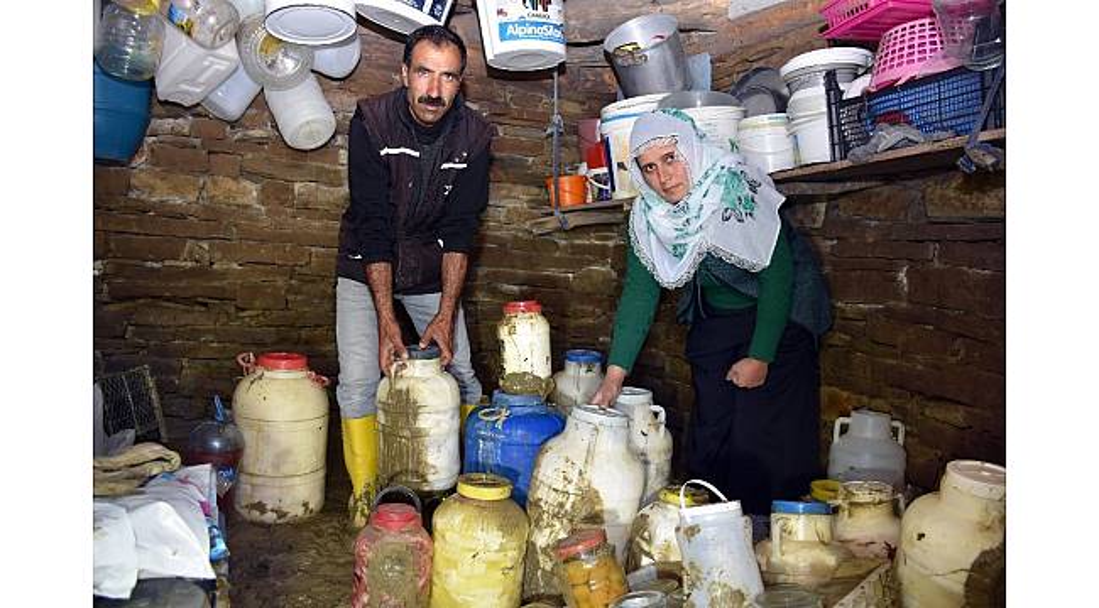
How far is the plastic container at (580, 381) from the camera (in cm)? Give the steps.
Edges: (595, 350), (564, 414)
Physical size ≈ 32.5 cm
Apparent size = √((595 − 564)² + (414 − 350)²) = 71 px
Focal length ≈ 850 px
Depth = focal length × physical size / apparent size = 850 × 32.5 / 71 = 389.1 cm
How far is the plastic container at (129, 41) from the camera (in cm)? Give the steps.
Edges: (129, 0), (129, 81)
Physical size ≈ 35.1 cm
Apparent size = 81 − 0 = 81 px
Depth = focal length × physical size / apparent size = 850 × 35.1 / 81 = 368.3 cm
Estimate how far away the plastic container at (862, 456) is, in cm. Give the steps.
Edges: (867, 409), (867, 480)
Physical size ≈ 27.3 cm
Apparent size = 480 − 409 = 71 px
Depth = focal length × physical size / apparent size = 850 × 27.3 / 71 = 326.8 cm
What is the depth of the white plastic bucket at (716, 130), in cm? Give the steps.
Edges: (682, 110), (743, 110)
Physical size ≈ 25.7 cm
Apparent size = 743 − 682 = 61 px
Depth = focal length × physical size / apparent size = 850 × 25.7 / 61 = 358.1 cm
